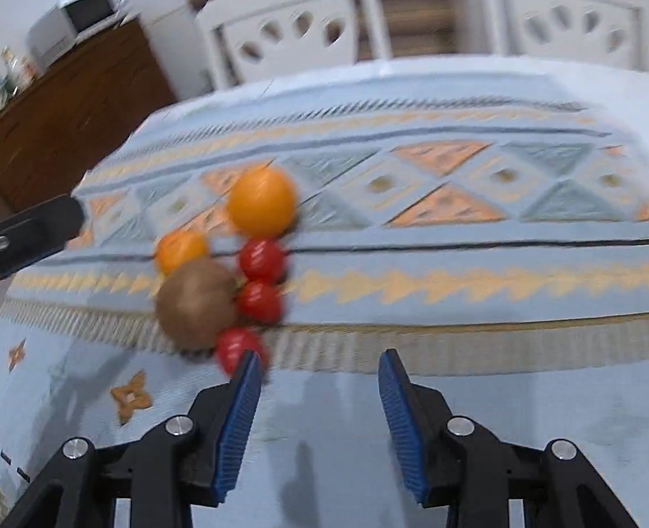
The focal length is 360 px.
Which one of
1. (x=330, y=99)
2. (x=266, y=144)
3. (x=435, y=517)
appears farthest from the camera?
(x=330, y=99)

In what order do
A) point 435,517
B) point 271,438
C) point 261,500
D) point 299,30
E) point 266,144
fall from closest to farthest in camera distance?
point 435,517 < point 261,500 < point 271,438 < point 266,144 < point 299,30

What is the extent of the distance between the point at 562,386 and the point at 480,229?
0.388 feet

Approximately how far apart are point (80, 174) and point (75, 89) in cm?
37.1

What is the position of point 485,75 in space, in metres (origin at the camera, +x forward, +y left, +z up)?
(0.387, -0.212, 0.248)

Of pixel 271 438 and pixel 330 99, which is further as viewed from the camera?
pixel 330 99

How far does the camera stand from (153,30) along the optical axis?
5.023ft

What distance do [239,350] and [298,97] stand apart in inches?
14.81

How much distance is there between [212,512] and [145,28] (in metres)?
2.220

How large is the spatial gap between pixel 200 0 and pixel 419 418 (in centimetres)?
203.6

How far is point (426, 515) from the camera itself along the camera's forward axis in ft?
0.433

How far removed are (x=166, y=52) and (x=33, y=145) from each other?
1068mm

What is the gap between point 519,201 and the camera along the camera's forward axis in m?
0.232

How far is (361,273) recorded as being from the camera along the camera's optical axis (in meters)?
0.231

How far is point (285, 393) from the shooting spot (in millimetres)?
192

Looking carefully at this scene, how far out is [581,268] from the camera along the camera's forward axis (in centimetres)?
18.7

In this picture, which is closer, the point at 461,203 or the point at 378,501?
the point at 378,501

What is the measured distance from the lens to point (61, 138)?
3.465 feet

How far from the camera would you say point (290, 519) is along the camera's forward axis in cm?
14.5

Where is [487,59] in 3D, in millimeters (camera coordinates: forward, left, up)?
(429, -244, 304)

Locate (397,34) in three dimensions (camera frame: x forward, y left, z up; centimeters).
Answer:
(145.6, -36.2, 111.4)

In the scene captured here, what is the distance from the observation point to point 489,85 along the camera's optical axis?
14.19 inches

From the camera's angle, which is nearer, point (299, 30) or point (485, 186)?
point (485, 186)
